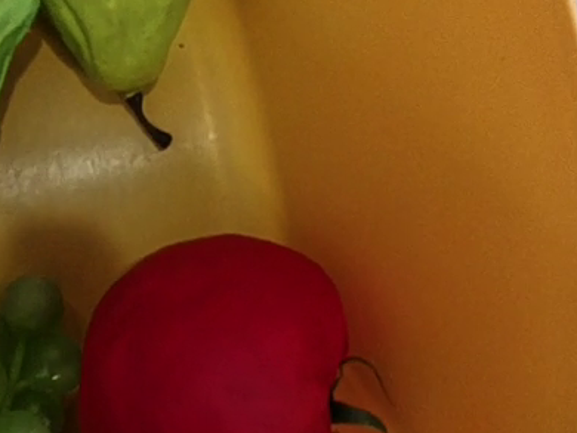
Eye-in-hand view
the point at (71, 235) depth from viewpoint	0.14 m
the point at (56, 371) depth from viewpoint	0.12 m
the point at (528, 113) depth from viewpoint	0.08 m
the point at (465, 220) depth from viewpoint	0.09 m
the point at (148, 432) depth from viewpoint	0.09 m
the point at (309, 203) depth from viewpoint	0.14 m
